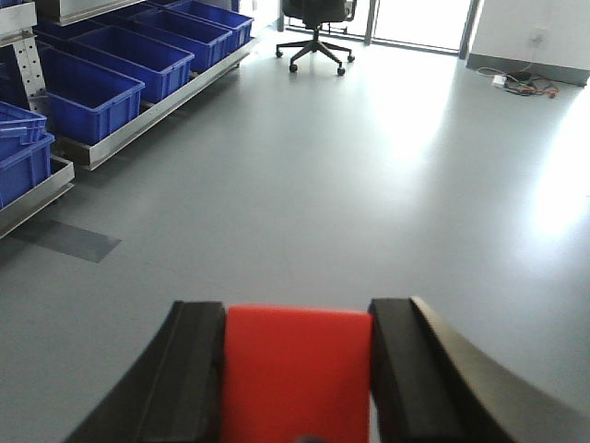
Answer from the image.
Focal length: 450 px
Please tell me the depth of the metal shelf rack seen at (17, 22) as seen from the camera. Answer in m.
1.315 m.

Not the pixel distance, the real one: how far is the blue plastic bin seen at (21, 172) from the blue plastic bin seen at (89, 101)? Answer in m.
0.701 m.

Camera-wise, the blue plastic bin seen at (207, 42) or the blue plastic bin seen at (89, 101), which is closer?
The blue plastic bin seen at (89, 101).

